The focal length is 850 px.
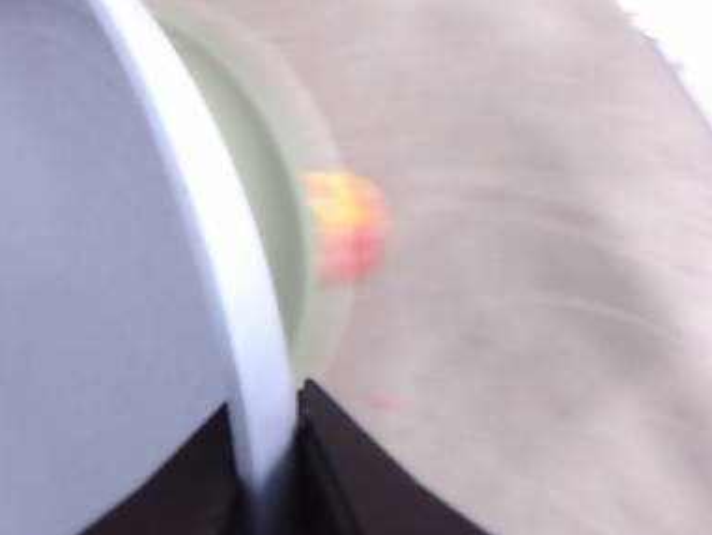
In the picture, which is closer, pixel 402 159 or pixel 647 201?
pixel 402 159

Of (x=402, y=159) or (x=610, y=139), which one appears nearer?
(x=402, y=159)

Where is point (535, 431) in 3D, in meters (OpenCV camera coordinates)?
(0.118, 0.109, 0.584)

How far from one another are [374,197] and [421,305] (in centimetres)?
8.0

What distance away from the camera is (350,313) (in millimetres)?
540

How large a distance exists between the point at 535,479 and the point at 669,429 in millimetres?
137

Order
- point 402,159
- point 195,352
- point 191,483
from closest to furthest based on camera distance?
point 191,483 → point 195,352 → point 402,159

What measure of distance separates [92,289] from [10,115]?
0.047 metres

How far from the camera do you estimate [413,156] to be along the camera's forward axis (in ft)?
2.004

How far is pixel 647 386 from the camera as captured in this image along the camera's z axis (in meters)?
0.650

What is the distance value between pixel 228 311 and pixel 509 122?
0.584 metres

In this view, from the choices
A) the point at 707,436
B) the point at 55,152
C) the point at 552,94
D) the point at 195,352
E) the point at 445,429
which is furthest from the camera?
the point at 552,94

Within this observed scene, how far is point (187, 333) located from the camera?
0.518ft

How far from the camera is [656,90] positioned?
779 millimetres

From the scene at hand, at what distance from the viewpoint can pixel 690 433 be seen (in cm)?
65.6

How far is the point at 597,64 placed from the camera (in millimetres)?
750

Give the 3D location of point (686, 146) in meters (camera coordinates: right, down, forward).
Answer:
(0.288, -0.107, 0.774)

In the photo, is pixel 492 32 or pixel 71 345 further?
pixel 492 32

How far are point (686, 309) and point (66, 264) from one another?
61.2 cm

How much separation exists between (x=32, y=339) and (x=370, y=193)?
1.317 ft

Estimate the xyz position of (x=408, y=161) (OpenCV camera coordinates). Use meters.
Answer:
(0.037, -0.075, 0.607)

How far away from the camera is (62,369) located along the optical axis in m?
0.188

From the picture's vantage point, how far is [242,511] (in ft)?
0.367
